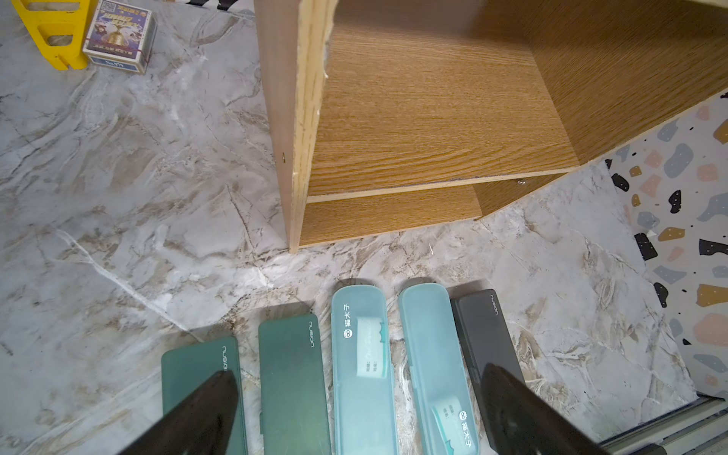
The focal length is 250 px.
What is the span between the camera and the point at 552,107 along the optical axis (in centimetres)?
28.7

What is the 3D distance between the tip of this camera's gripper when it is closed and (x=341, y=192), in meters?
0.128

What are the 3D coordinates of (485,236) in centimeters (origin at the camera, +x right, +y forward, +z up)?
(21.2, 43.3, -0.1)

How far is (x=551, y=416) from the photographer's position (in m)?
0.067

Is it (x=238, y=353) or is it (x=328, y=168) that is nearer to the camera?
(x=328, y=168)

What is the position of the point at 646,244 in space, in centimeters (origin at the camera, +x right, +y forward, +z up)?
(63.2, 56.2, -1.7)

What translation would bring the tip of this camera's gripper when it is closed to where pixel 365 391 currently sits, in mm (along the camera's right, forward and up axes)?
(7, 211, -123)

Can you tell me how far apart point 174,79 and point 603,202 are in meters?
0.803

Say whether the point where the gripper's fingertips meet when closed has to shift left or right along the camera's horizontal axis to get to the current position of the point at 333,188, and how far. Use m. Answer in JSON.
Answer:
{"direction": "left", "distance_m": 0.020}

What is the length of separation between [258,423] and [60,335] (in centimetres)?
22.0

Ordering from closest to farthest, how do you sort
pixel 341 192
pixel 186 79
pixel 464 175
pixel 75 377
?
pixel 341 192, pixel 464 175, pixel 75 377, pixel 186 79

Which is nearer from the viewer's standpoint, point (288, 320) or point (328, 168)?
point (328, 168)

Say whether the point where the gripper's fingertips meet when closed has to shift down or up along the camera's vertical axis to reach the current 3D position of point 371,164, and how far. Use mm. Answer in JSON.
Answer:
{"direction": "up", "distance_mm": 105}

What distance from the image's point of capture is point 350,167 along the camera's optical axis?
0.201m

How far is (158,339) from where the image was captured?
0.927 feet

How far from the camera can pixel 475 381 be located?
34.6 centimetres

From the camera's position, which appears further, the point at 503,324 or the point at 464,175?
the point at 503,324

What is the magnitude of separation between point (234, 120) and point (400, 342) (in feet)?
1.242

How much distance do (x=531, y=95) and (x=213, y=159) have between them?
398 mm

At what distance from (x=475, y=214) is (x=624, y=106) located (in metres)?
0.203

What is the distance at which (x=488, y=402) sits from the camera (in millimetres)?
90

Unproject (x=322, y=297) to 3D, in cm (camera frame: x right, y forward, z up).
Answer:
(-5.0, 33.9, -7.6)

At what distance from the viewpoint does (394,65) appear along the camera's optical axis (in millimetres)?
240

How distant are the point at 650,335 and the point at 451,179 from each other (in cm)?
56.3

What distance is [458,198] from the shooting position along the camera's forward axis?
1.352 feet

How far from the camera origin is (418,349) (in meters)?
0.337

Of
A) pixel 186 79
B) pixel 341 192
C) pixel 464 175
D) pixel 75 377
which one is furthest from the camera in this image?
pixel 186 79
